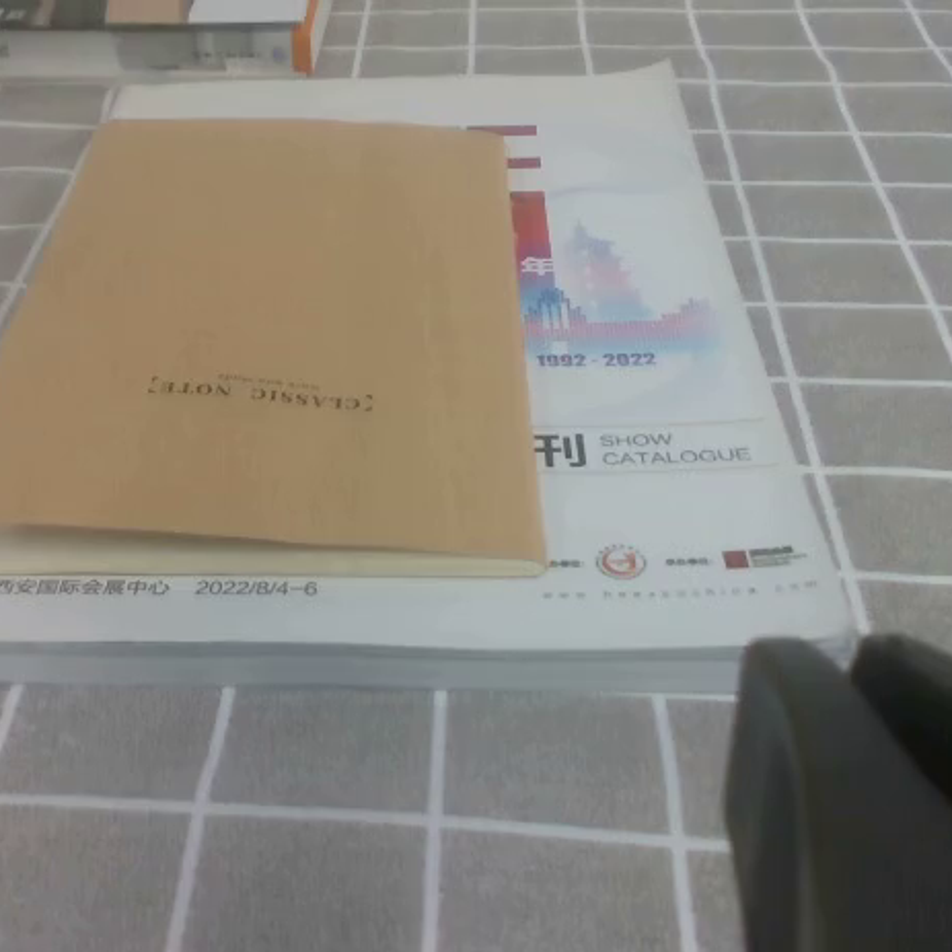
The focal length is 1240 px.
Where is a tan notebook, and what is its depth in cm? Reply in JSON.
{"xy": [270, 330], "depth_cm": 33.8}
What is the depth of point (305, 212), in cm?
38.3
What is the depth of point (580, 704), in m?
0.268
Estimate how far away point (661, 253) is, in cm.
38.3
